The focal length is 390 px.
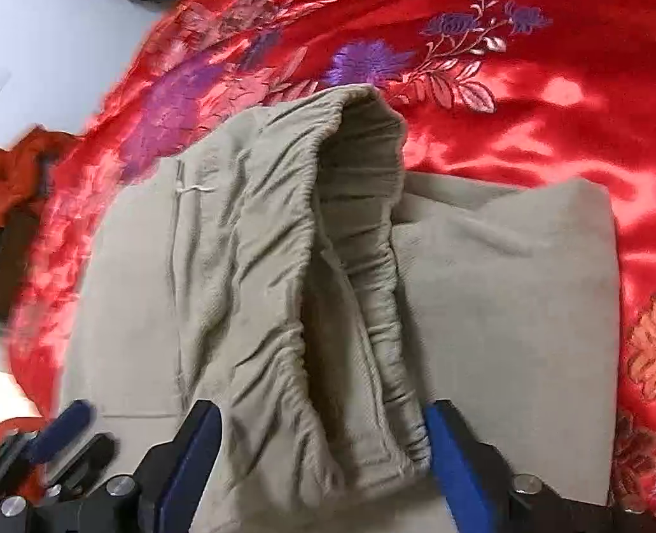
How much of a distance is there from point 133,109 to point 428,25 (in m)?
0.408

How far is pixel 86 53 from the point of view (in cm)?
197.3

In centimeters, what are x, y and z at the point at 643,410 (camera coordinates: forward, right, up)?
(8.0, 9.1, -3.8)

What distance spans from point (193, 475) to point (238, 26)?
1.311ft

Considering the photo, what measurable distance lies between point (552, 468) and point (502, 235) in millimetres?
70

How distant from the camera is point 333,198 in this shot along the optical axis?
13.2cm

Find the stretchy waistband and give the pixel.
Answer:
(352, 276)

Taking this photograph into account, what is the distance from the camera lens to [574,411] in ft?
0.286

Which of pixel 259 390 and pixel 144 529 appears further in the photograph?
pixel 259 390

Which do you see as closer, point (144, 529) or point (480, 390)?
point (144, 529)

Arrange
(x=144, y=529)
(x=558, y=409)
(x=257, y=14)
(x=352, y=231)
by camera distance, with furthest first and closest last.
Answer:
(x=257, y=14) → (x=352, y=231) → (x=558, y=409) → (x=144, y=529)

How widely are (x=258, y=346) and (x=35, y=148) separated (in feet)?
6.531

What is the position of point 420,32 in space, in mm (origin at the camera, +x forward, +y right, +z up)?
(183, 51, 128)

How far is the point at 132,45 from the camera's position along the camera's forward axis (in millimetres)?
2222

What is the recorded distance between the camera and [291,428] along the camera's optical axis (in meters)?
0.100

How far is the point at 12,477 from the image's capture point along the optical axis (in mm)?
160

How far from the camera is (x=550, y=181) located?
0.389ft

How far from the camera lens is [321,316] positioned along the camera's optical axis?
0.115 metres
